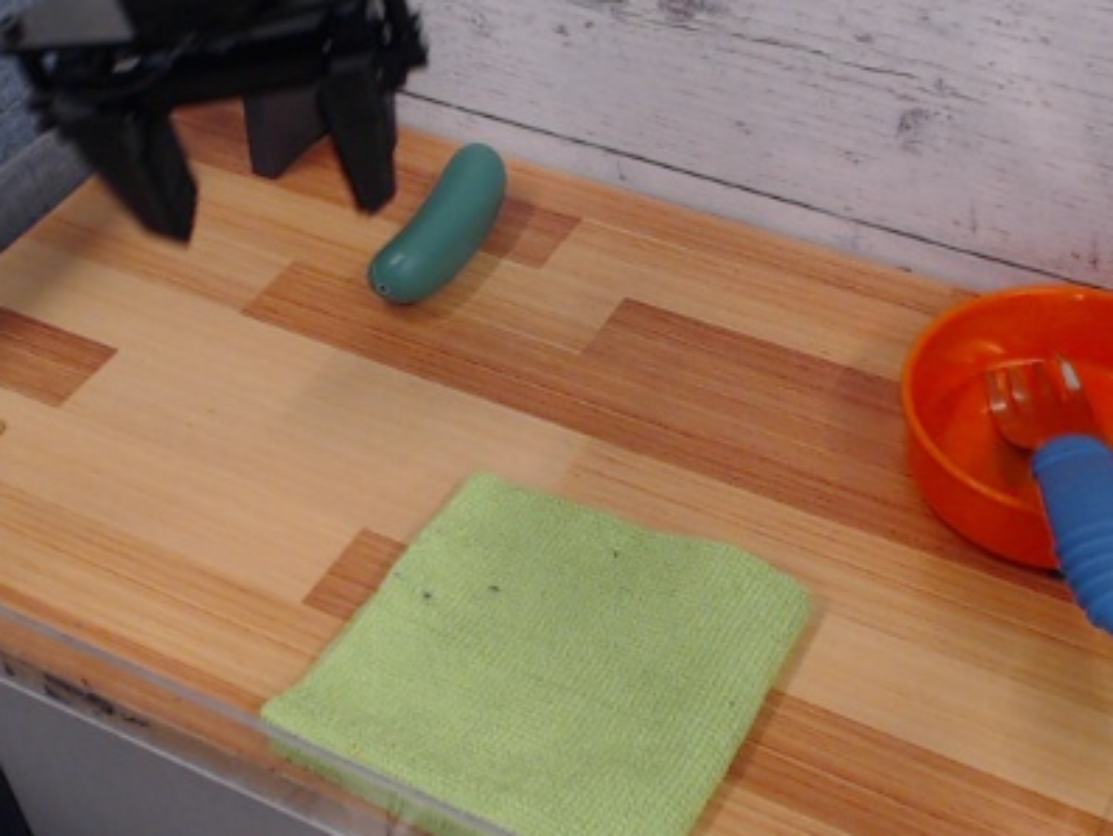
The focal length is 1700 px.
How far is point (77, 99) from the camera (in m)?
0.416
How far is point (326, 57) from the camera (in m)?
0.416
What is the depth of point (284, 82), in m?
0.423
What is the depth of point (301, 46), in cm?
42.0
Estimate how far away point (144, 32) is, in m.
0.400
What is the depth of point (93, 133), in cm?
42.0
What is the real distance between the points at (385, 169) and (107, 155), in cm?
6.9
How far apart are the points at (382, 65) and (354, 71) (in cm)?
1.0
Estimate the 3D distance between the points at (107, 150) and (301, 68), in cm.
5.3
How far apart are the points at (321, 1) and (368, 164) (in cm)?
4.8
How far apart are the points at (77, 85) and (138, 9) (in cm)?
3.4
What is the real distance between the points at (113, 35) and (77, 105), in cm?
2.1
